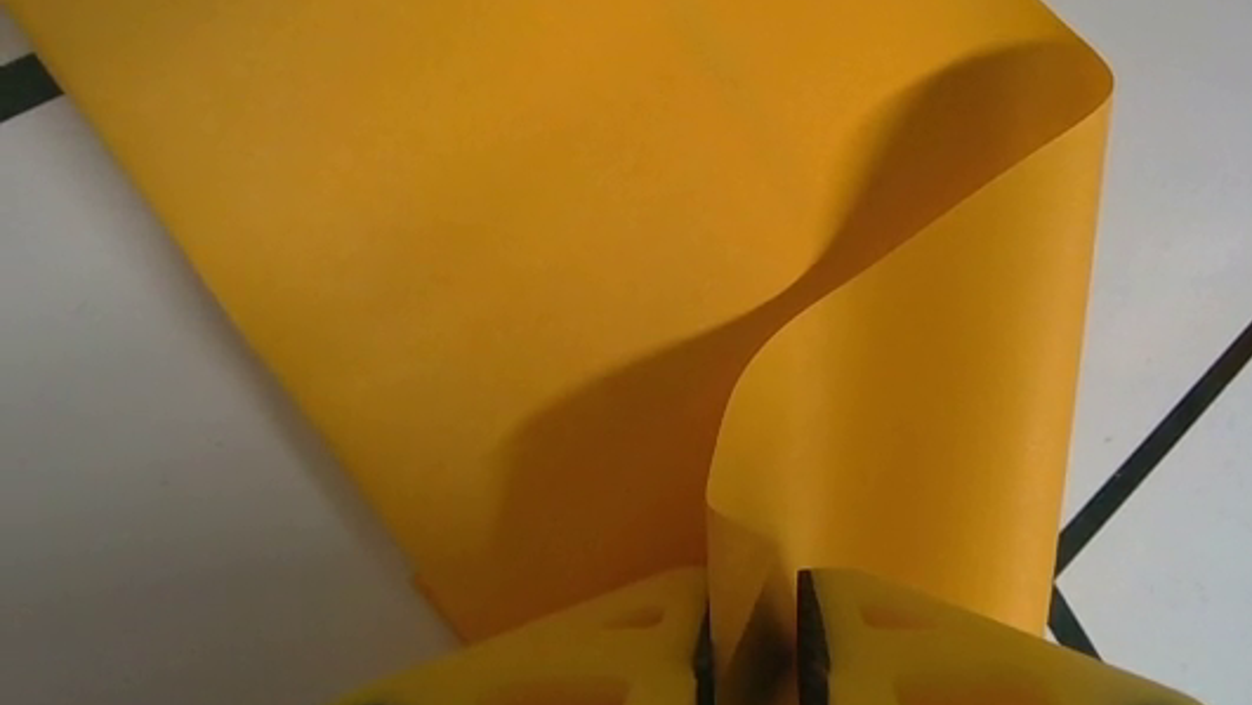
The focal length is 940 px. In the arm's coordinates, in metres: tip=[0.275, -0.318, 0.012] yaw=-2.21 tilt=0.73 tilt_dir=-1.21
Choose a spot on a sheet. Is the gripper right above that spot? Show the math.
Sheet: at (472, 123)
Going straight down, the gripper lands at: (764, 609)
Gap right in the picture ≈ -0.030 m
Gap up in the picture ≈ 0.047 m
Picture right, in the arm's axes = (cos(yaw), sin(yaw)) = (cos(-2.21), sin(-2.21)) = (-0.597, -0.803)
Picture up, in the arm's axes = (-sin(yaw), cos(yaw)) = (0.803, -0.597)
Move = gap right × picture right + gap up × picture up = -0.030 × (-0.597, -0.803) + 0.047 × (0.803, -0.597) = (0.056, -0.004) m
New position = tip + move = (0.275, -0.318) + (0.056, -0.004) = (0.331, -0.322) m
Length of the move = √(0.056² + (-0.004)²) = 0.056 m
Lined up (within 0.02 m)? 0.056 ≥ 0.02, so no
